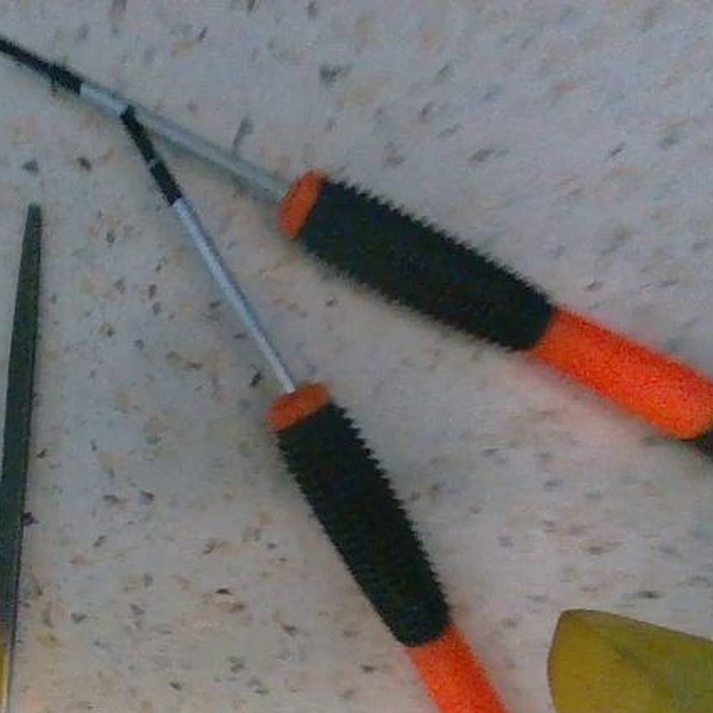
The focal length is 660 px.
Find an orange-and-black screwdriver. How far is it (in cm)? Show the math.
Position in the image: (361, 235)
Edge pixels: (445, 325), (481, 254)
Size in the image = √((481 - 445)² + (325 - 254)²) = 80 px
True size ≈ 1.3 cm
Distance from the camera = focal length × true size / size in the image = 660 × 1.3 / 80 = 10.7 cm
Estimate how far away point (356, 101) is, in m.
0.110
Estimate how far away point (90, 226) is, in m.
0.108
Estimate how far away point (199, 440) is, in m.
0.113
